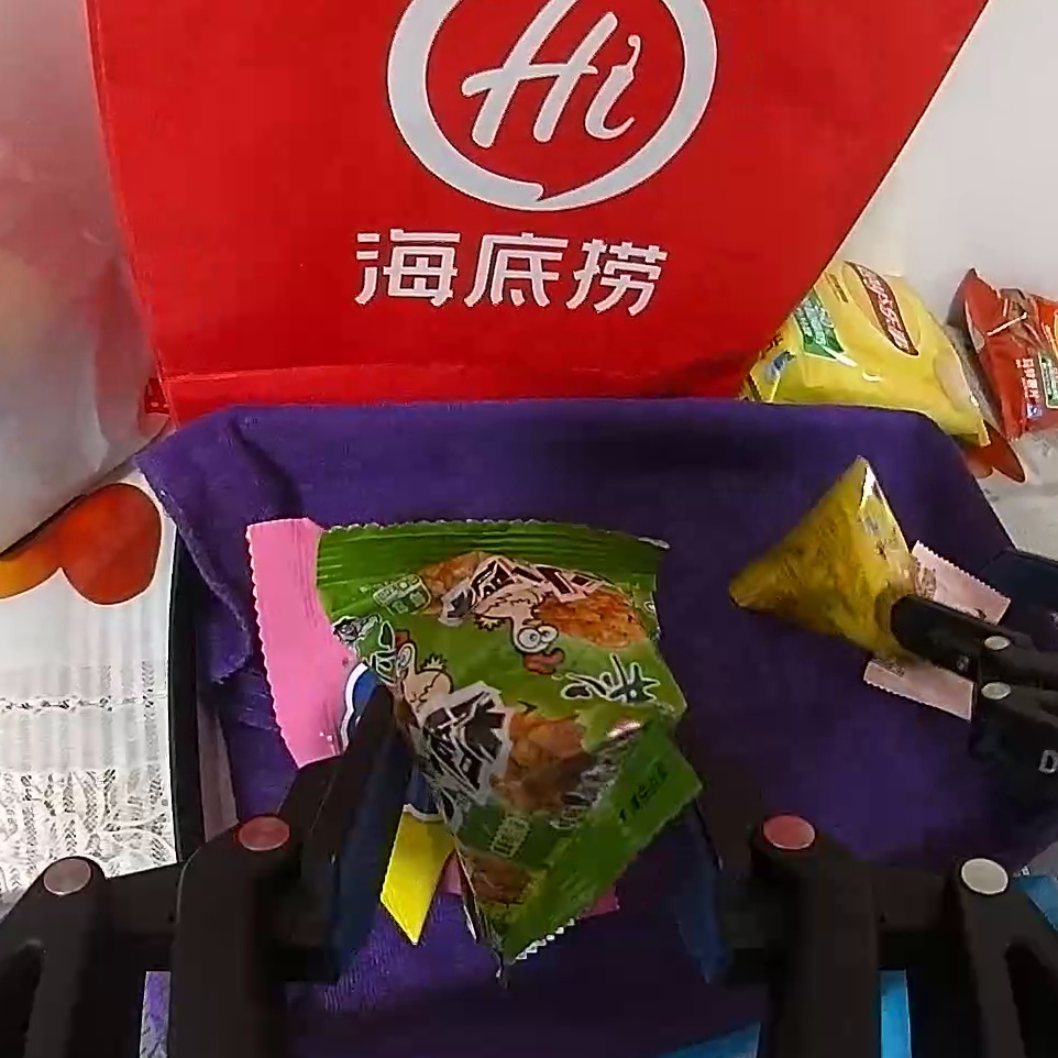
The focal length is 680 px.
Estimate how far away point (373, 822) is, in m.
0.084
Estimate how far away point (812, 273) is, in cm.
20.9
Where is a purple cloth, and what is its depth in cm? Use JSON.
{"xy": [422, 1027], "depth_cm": 13.8}
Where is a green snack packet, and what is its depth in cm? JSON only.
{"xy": [514, 640], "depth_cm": 9.9}
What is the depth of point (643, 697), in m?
0.085
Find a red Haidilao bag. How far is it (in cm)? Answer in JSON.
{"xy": [489, 84], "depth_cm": 13.6}
